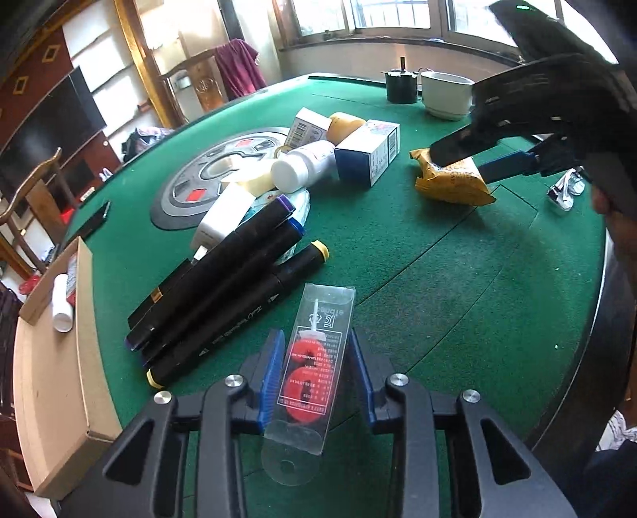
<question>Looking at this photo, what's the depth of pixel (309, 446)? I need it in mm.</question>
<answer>Estimated at 93 millimeters.</answer>
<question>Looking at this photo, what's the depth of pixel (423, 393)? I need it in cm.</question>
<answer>7 centimeters from the camera.</answer>
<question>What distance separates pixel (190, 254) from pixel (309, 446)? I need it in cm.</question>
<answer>I'd say 18 centimeters.</answer>
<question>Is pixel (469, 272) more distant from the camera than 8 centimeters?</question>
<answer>Yes.</answer>
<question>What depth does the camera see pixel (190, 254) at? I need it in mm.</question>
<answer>The camera is 197 millimeters from pixel (190, 254).</answer>
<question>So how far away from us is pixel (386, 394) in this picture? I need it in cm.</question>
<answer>Looks like 7 centimeters.</answer>
